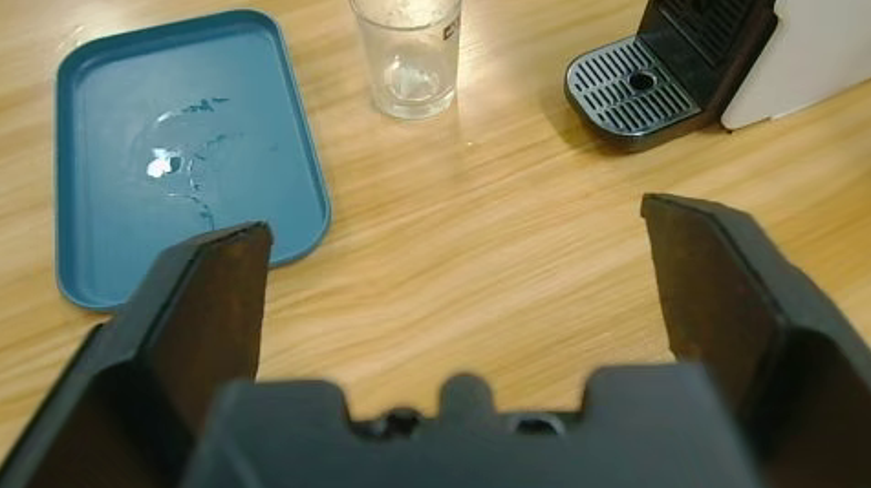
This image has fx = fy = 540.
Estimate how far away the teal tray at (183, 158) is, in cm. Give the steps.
Physical size: about 17.5 cm
Edges: (54, 188), (307, 120)
Size in the image = sqrt((307 - 54)^2 + (188 - 120)^2) = 262 px
Depth = focal length * physical size / size in the image = 540 * 17.5 / 262 = 36.1 cm
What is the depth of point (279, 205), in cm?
36.9
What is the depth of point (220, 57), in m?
0.429
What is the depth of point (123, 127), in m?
0.398
